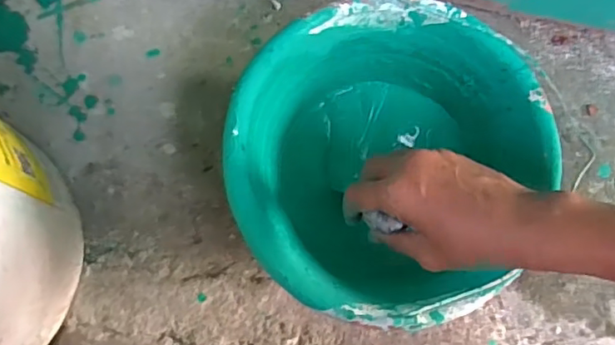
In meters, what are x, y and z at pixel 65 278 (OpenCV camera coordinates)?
(-0.196, 0.089, 0.477)

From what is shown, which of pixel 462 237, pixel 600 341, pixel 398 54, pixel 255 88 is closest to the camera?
pixel 462 237

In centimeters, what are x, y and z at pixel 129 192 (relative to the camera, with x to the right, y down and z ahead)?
(-16.5, 2.0, 54.6)

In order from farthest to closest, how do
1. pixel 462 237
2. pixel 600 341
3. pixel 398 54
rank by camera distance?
1. pixel 600 341
2. pixel 398 54
3. pixel 462 237

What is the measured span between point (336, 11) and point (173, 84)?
214 millimetres

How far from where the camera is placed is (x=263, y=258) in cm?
38.4

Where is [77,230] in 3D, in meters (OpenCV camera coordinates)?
(-0.197, 0.052, 0.507)

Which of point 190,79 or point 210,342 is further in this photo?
point 190,79

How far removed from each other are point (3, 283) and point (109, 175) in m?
0.181

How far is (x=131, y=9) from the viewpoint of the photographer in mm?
572

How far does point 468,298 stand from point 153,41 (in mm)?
390

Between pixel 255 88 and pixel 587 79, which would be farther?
pixel 587 79

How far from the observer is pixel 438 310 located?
1.240 ft

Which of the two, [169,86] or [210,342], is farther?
[169,86]

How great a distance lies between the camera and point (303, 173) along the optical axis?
0.486 metres

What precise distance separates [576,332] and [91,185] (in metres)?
0.494

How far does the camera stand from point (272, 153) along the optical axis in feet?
1.507

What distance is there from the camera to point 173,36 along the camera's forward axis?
22.43 inches

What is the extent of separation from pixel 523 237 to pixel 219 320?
1.023 ft

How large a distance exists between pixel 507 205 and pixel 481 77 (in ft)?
0.557

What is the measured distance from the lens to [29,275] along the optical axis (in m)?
0.415

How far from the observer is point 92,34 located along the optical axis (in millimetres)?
566

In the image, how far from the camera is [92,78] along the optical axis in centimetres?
56.0
